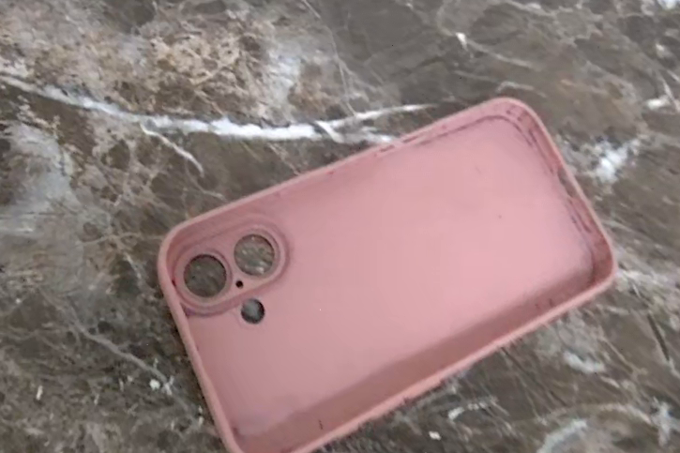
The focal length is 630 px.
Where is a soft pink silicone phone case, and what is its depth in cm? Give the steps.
Pixel: (443, 243)
Endpoints: (328, 166), (437, 383)
Apparent size = sqrt((437 - 328)^2 + (383 - 166)^2) = 243 px
True size: about 7.7 cm
Distance from the camera = focal length * true size / apparent size = 630 * 7.7 / 243 = 20.0 cm
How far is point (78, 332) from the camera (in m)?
0.192
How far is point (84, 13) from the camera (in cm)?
22.7
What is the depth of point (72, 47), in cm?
22.2
